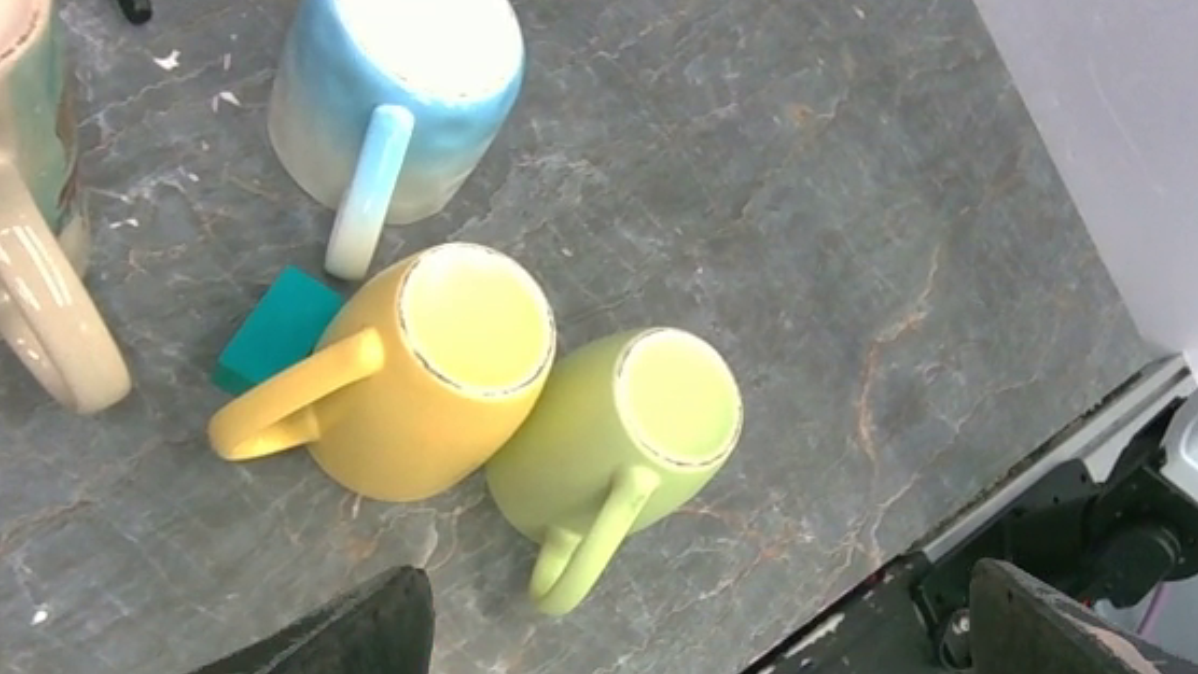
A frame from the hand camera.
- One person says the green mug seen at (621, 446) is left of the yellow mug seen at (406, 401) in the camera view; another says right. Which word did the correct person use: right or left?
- Right.
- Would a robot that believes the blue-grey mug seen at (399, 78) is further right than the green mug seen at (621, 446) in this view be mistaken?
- Yes.
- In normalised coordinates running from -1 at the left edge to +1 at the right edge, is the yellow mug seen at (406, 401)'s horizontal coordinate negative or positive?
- Negative.
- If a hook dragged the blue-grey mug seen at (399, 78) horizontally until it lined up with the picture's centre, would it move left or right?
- Right.
